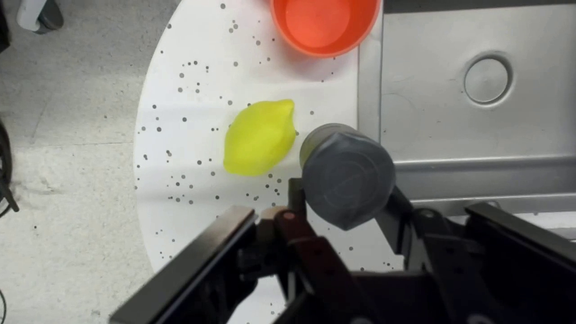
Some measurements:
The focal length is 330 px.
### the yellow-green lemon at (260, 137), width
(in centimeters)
4.5 centimeters.

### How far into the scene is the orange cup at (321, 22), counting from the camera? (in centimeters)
21.2 centimeters.

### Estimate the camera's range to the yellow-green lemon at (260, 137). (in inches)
7.9 inches.

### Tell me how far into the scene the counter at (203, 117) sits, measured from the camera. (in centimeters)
23.0 centimeters.

